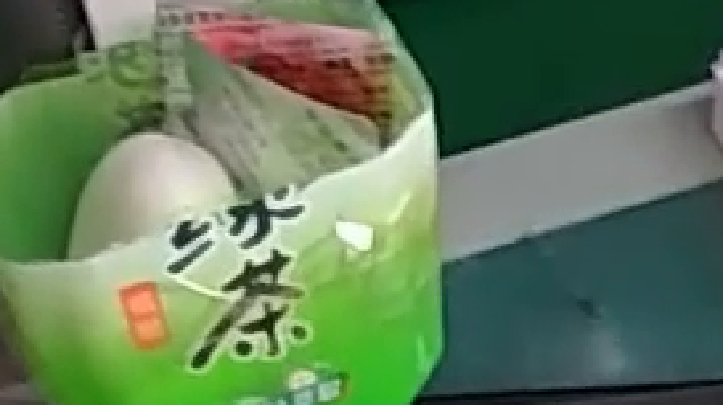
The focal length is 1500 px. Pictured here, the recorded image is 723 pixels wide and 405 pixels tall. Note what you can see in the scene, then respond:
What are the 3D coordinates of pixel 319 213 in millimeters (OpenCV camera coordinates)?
(-9, 2, 326)

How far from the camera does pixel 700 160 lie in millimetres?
492

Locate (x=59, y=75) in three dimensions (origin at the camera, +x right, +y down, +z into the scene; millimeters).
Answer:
(-73, -31, 366)

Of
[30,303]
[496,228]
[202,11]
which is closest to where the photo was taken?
[30,303]

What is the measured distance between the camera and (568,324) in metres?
0.450

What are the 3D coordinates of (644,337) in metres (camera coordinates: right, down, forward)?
(0.085, 0.040, 0.446)

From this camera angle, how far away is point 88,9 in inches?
14.04

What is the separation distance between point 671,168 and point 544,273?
0.063 m

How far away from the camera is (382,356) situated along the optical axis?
36.1 cm

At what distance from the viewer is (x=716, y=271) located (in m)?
0.460

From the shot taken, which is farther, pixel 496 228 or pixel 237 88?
pixel 496 228

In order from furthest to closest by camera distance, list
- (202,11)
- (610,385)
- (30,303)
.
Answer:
(610,385), (202,11), (30,303)

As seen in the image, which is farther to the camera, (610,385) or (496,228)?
(496,228)

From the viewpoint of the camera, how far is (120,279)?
31.8 cm

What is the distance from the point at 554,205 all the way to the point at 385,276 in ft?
0.498

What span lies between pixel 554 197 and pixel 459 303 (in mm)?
57

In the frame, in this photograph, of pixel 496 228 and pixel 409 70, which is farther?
pixel 496 228

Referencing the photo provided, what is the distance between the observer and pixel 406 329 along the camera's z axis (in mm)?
361

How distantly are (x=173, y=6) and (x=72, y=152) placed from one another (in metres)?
0.052

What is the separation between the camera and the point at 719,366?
1.428 ft

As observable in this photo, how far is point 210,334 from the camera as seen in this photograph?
1.103 ft

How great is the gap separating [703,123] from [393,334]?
18.4cm

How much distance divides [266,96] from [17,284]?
68mm
